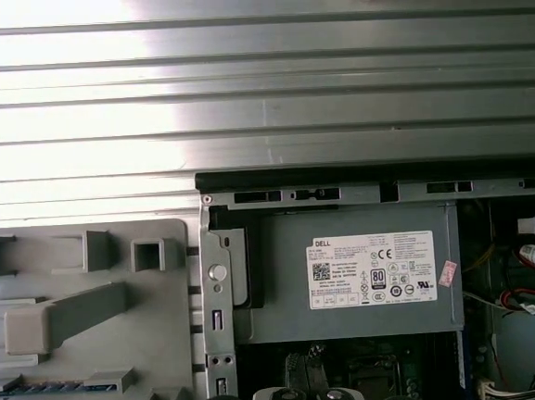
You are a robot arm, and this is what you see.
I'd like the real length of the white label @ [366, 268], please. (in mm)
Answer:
I make the white label @ [366, 268] about 77 mm.
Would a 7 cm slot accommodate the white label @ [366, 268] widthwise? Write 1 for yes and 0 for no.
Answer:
1
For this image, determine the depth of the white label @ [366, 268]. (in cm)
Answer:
22.1 cm from the camera.
